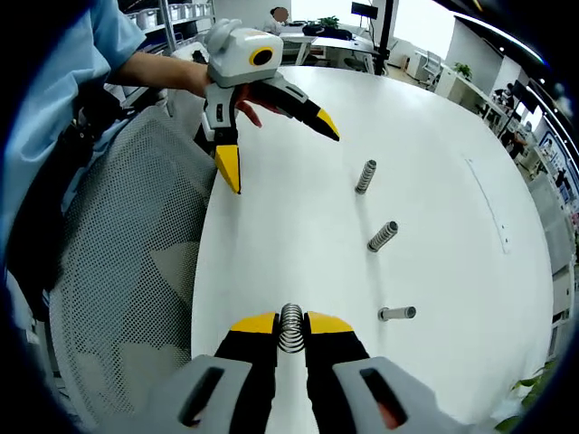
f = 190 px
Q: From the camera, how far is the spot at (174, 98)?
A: Approx. 637 millimeters
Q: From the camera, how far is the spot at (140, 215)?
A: Approx. 185 millimeters
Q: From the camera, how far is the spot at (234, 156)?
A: Approx. 164 millimeters
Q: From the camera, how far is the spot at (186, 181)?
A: Approx. 254 millimeters
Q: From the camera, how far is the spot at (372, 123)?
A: Approx. 345 millimeters
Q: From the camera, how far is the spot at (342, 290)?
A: Approx. 198 millimeters
